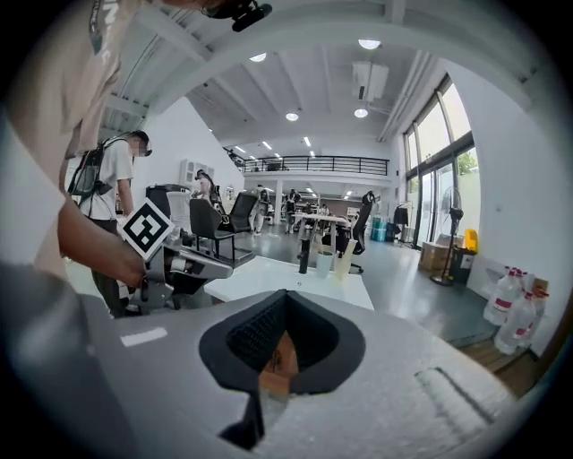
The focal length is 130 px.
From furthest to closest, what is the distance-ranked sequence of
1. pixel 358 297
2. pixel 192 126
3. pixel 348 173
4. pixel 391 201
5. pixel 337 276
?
pixel 348 173 → pixel 391 201 → pixel 192 126 → pixel 337 276 → pixel 358 297

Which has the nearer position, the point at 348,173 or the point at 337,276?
the point at 337,276

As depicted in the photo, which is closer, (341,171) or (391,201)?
(391,201)

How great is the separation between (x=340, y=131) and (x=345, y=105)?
1.204 m

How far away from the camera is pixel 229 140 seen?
251.68 inches

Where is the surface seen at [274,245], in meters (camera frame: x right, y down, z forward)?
(-0.288, 0.420, 2.870)

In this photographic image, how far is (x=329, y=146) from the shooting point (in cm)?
571.7

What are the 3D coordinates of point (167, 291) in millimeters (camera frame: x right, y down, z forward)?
(-193, 107, 162)

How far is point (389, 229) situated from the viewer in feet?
14.364

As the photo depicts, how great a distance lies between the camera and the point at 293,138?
590.0 cm

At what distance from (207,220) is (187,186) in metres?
2.499

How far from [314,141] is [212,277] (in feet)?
23.264

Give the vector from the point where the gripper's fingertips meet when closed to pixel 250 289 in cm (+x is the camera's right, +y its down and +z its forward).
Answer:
(-13.3, 18.4, 36.2)

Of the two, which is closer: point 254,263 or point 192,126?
point 254,263

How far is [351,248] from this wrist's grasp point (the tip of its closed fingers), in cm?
57.4

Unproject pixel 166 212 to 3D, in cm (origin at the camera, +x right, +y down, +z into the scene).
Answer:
(-179.5, -18.7, 159.5)

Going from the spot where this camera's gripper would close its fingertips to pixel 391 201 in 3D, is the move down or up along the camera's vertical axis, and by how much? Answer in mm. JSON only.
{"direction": "up", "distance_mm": 1035}

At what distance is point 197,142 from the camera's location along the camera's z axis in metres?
2.933

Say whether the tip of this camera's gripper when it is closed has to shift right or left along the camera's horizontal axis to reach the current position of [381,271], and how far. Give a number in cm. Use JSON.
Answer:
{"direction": "right", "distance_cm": 150.6}

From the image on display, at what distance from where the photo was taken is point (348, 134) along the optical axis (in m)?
5.162

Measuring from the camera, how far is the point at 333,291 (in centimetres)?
50.2

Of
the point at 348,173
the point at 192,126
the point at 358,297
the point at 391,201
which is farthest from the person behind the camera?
the point at 348,173

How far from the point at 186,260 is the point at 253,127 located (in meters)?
7.811

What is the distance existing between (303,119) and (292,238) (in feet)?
18.211

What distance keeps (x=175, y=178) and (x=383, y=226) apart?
6.449 meters

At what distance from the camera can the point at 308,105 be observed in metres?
4.653

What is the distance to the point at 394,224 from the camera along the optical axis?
4.124 m
